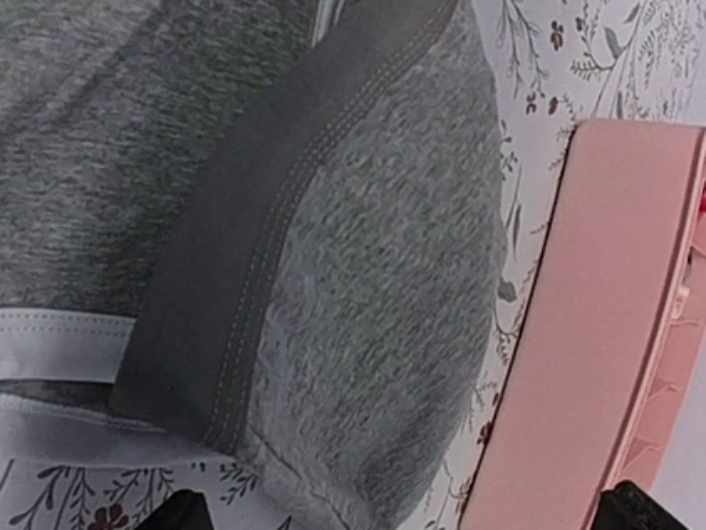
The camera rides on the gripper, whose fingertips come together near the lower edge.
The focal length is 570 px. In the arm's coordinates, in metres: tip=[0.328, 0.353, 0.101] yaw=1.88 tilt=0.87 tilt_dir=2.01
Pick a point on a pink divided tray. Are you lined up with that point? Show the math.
Pink divided tray: at (622, 294)
Going straight down, the gripper lands at: (254, 422)
Error right in the picture ~ 0.221 m
Error up in the picture ~ -0.054 m (measured in the arm's xy plane; from this camera angle, the point appears above the landing spot)
Picture right, in the arm's axes = (cos(yaw), sin(yaw)) = (cos(1.88), sin(1.88)) = (-0.304, 0.953)
Picture up, in the arm's axes = (-sin(yaw), cos(yaw)) = (-0.953, -0.304)
Move = error right * picture right + error up * picture up = 0.221 * (-0.304, 0.953) + (-0.054) * (-0.953, -0.304) = (-0.016, 0.227) m
New position = tip + move = (0.328, 0.353) + (-0.016, 0.227) = (0.312, 0.580) m
Length of the move = sqrt((-0.016)**2 + 0.227**2) = 0.228 m
Lined up (within 0.02 m)? 0.228 >= 0.02, so no
